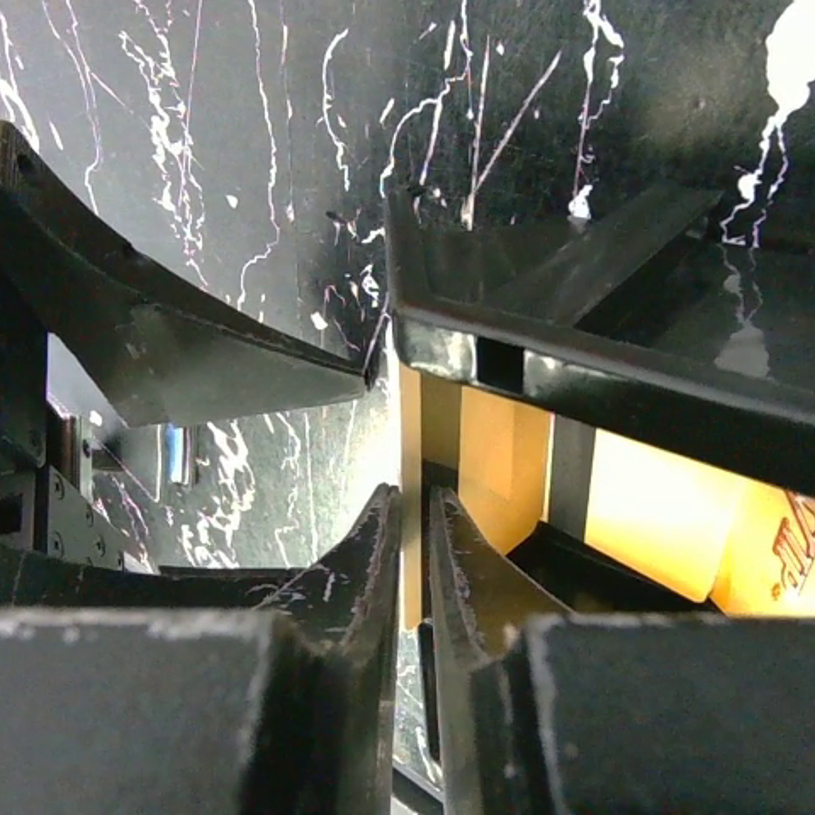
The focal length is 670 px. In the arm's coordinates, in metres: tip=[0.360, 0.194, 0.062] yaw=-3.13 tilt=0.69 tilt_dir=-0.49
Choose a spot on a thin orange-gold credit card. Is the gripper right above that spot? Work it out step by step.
Thin orange-gold credit card: at (411, 450)
Spot straight below the gripper: (418, 501)
Error right in the image ≈ 0.003 m
Error up in the image ≈ 0.019 m
Image right, in the arm's axes = (cos(yaw), sin(yaw)) = (cos(-3.13), sin(-3.13)) = (-1.000, -0.012)
Image up, in the arm's axes = (-sin(yaw), cos(yaw)) = (0.012, -1.000)
Move = error right × image right + error up × image up = 0.003 × (-1.000, -0.012) + 0.019 × (0.012, -1.000) = (-0.003, -0.019) m
Target = tip + move = (0.360, 0.194) + (-0.003, -0.019) = (0.357, 0.175) m
Length of the move = √((-0.003)² + (-0.019)²) = 0.019 m
Lined up (within 0.02 m)? 0.019 < 0.02, so yes
